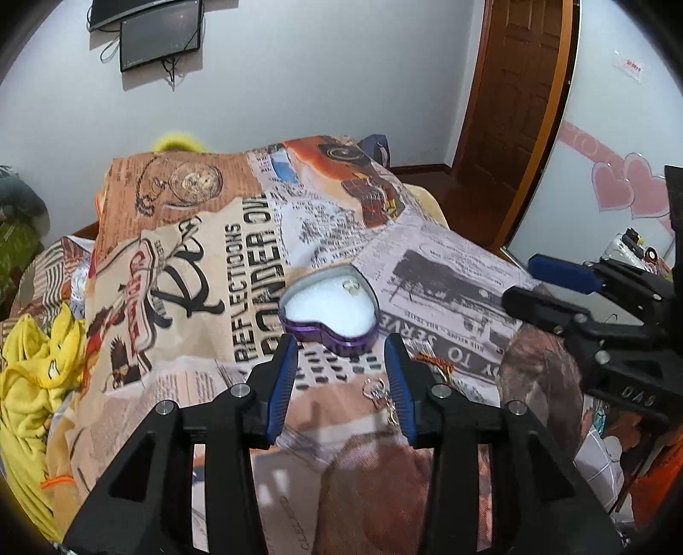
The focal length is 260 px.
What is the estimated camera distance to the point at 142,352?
0.649ft

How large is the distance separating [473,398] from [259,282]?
25.9 centimetres

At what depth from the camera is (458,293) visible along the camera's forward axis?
0.299m

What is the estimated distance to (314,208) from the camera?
416 mm

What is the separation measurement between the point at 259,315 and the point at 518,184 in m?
1.922

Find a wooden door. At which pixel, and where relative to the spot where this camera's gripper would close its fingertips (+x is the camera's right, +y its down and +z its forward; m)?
(517,98), offset (1.210, -1.256, 1.069)

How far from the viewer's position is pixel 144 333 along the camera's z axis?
0.212 metres

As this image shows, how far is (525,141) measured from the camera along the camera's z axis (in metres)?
1.296

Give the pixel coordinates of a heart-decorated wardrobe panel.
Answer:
(615, 192)

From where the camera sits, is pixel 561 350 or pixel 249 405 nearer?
pixel 249 405

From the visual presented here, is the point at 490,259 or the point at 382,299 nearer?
the point at 382,299

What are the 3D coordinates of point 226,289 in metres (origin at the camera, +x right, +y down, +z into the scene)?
(-0.137, 0.016, 0.290)

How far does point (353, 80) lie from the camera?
4.032 feet

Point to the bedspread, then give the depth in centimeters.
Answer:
(214,256), 31.4 centimeters

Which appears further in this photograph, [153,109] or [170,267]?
[153,109]

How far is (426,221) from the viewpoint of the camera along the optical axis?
448 mm

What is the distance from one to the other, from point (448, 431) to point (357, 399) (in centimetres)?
16.9

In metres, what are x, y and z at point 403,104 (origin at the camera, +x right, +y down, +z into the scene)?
(0.416, -1.166, 1.491)

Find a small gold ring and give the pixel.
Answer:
[351,285]

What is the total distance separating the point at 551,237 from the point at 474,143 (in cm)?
118.4

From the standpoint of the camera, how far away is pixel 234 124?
1117mm

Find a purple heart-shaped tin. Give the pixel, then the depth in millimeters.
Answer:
(329, 310), 259 millimeters
